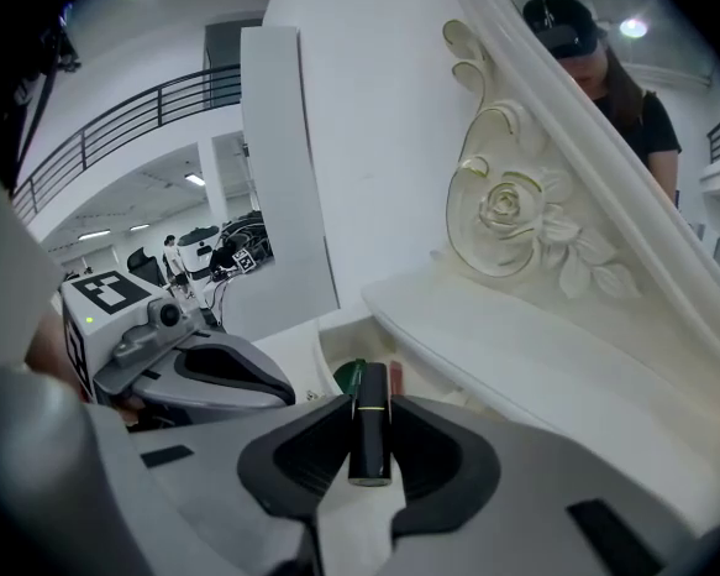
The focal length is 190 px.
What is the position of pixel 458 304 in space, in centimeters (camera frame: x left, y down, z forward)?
(-10.3, 1.7, 18.0)

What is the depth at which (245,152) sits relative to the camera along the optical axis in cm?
67.2

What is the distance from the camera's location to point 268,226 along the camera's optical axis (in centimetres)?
74.9

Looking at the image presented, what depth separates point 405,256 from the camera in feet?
1.266

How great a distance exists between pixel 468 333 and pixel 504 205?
123 millimetres

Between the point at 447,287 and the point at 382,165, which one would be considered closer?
the point at 447,287

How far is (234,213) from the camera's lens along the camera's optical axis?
3420mm

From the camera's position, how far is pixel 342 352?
0.748 ft

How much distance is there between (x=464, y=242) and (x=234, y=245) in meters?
0.981

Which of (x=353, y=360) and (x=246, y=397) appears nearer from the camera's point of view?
(x=246, y=397)

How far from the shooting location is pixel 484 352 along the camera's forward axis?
0.385 feet

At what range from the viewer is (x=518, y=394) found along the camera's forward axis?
0.081m

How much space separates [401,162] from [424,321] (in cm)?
30.3

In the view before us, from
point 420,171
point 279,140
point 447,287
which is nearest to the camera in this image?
point 447,287

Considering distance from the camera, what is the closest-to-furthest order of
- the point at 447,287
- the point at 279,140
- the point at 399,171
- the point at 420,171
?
1. the point at 447,287
2. the point at 420,171
3. the point at 399,171
4. the point at 279,140

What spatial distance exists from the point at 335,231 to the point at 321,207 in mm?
157

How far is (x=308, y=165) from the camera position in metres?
0.722

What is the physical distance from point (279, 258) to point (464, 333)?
0.827 metres

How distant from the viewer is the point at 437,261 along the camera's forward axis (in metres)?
0.258

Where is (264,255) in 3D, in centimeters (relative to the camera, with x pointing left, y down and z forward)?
(46.9, -16.5, 87.9)

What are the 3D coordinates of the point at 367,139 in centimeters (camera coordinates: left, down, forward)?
(-1.1, -33.8, 36.8)

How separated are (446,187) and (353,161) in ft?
1.020

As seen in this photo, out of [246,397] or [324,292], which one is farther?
[324,292]
